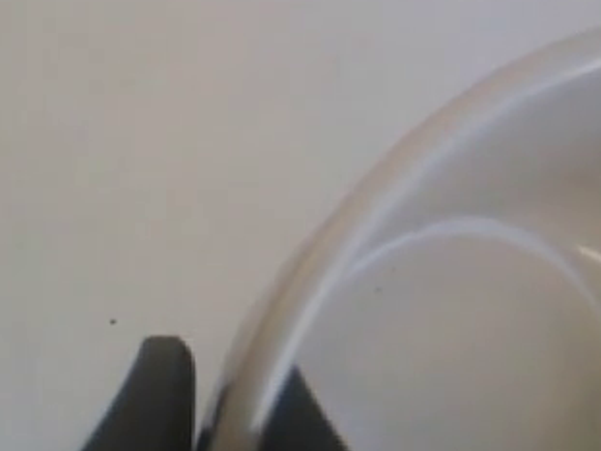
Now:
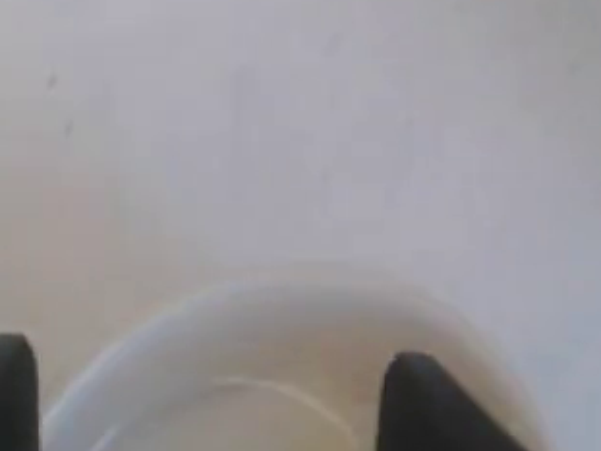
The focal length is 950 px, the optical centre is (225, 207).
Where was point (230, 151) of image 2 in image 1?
out of view
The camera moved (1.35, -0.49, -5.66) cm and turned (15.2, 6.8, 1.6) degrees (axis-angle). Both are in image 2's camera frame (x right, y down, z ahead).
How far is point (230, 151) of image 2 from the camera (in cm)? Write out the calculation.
In image 1: out of view, so can't triangulate
Depth by eye ≈ 24.4 cm
